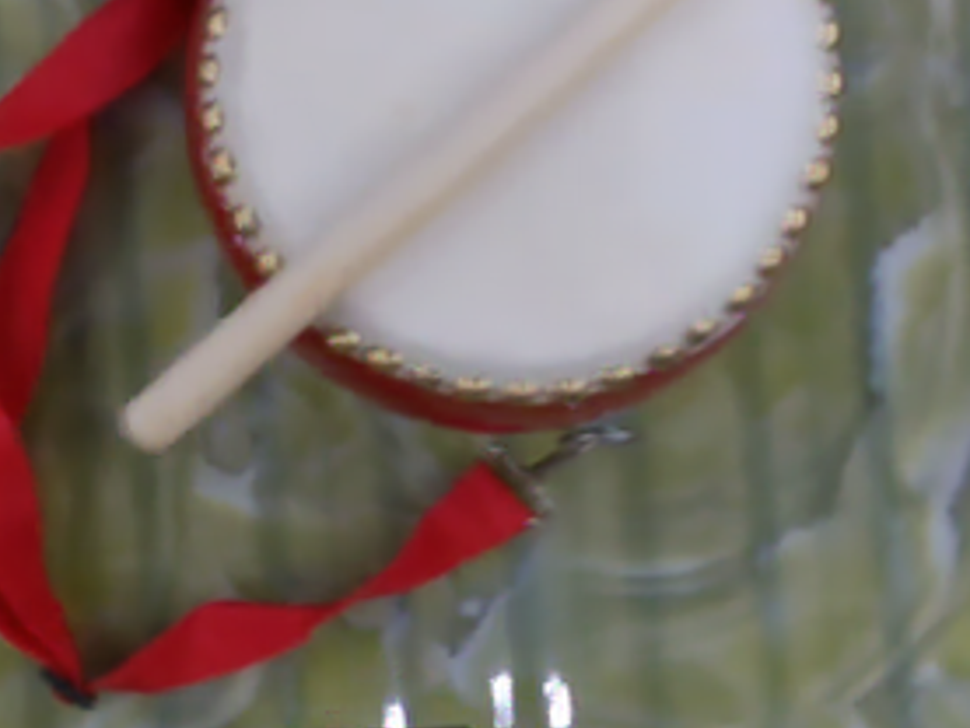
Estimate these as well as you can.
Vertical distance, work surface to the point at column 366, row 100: 0.111 m
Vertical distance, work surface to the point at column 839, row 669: 0.000 m
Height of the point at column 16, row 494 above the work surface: 0.021 m
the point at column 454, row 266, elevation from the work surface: 0.109 m
